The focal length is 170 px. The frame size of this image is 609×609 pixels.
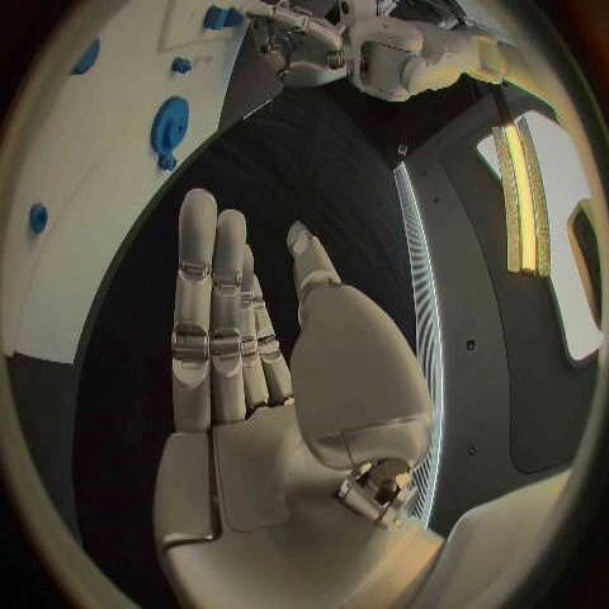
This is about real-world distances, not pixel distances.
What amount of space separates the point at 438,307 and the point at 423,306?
170 millimetres

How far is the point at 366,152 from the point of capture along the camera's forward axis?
135.1cm

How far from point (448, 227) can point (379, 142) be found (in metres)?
1.255

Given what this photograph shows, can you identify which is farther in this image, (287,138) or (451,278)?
(451,278)

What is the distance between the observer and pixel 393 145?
5.423 feet

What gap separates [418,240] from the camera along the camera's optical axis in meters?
1.397

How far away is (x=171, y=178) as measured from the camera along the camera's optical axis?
0.654 feet

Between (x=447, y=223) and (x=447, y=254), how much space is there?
0.257 m

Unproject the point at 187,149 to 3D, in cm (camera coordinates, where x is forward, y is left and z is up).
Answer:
(19.4, 17.7, 19.5)

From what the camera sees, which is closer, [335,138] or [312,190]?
[312,190]

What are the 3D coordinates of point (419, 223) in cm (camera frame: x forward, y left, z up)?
(144.2, -124.7, 65.7)

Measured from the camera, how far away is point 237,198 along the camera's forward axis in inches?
20.66

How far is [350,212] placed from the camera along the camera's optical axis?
2.959ft

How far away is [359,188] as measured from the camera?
1.047 m

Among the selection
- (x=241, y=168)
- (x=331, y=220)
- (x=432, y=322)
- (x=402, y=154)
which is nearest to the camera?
(x=241, y=168)

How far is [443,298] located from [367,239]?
841 mm

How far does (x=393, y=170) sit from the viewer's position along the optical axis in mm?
1889

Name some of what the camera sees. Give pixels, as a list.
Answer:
- gear (169, 127)
